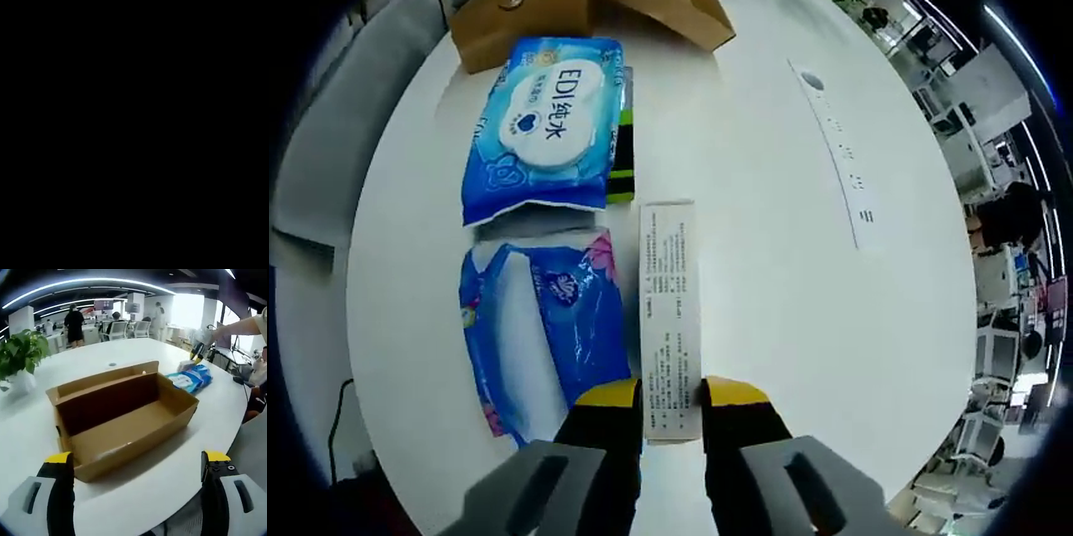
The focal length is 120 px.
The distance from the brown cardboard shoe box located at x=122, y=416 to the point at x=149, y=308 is 655.7 centimeters.
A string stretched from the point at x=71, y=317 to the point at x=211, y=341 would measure 268.9 centimeters.
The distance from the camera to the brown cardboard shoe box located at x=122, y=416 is 31.8 centimeters.
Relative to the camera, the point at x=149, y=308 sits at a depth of 459.7 centimeters.
